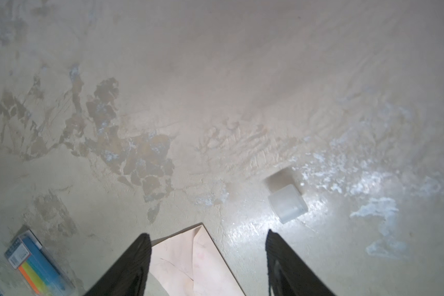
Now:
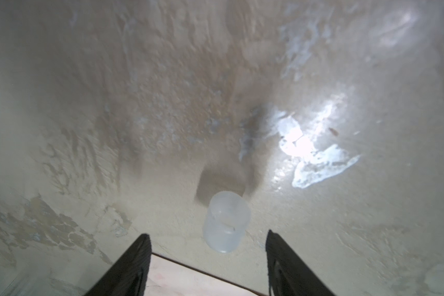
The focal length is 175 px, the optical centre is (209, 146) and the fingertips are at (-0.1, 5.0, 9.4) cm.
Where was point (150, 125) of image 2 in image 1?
[320, 164]
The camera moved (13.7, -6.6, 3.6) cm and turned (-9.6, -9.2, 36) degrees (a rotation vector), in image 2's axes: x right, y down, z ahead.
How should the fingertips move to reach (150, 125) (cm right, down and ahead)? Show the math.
Same point in image 1: (320, 164)
Lens distortion: small
With the camera's turn undone = (320, 164) rotated by (9.6, 9.2, -36) degrees = (345, 48)
Shift in x = 345 - 150 = 195 px
Pixels from centre = 345 - 209 = 136 px
Depth = (focal length · move right - pixels from centre · move ahead) / shift = (175 · 13.7 - 136 · 3.6) / 195 = (2397.5 - 489.6) / 195 = 1907.9 / 195 = 9.8 cm
Right of the camera = (x - centre x) · depth / focal length = (150 - 209) · 9.8 / 175 = -3.3 cm
Down from the camera = (y - centre y) · depth / focal length = (125 - 146) · 9.8 / 175 = -1.2 cm
Offset = (right, down, depth) - fingertips = (-3.3, -1.2, 9.8) - (-0.1, 5.0, 9.4) = (-3.2, -6.2, 0.4) cm
Is that point where the fingertips would close? no
